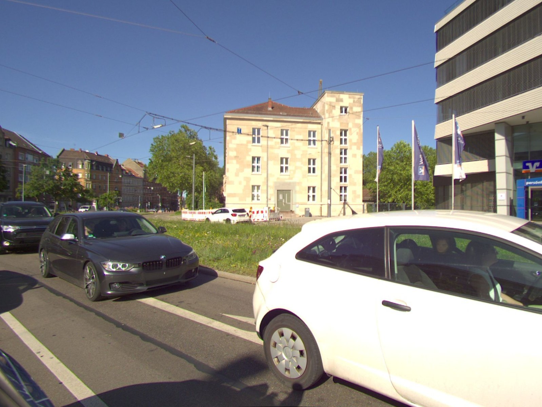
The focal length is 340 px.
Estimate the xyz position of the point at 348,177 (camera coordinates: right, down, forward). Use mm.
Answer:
(9836, -3141, 42385)

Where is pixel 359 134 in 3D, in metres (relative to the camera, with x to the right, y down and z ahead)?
(11.25, -8.52, 42.66)

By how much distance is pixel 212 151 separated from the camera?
69889 millimetres

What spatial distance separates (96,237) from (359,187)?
38.4m

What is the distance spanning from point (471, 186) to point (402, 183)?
3157 centimetres

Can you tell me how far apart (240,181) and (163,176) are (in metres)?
24.3

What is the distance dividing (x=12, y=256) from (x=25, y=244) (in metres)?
0.48

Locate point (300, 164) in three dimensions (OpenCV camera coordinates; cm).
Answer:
(374, -479, 4299)

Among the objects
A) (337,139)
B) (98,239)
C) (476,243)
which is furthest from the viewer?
(337,139)

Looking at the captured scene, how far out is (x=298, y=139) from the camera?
43.1 m

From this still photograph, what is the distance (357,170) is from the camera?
140 ft

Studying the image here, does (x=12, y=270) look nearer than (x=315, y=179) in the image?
Yes

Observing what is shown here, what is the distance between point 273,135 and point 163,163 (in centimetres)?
3130

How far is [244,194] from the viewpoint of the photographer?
4197 cm

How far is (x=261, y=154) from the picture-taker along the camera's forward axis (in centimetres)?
4234

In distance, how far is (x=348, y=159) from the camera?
42412 mm

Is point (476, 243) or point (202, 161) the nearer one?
point (476, 243)

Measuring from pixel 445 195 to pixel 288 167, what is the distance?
735 inches

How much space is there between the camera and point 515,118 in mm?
26568

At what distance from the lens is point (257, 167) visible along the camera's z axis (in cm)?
4276

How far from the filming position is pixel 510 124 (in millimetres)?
28371

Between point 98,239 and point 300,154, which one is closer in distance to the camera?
point 98,239

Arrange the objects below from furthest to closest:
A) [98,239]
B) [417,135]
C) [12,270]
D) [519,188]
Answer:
[519,188], [417,135], [12,270], [98,239]
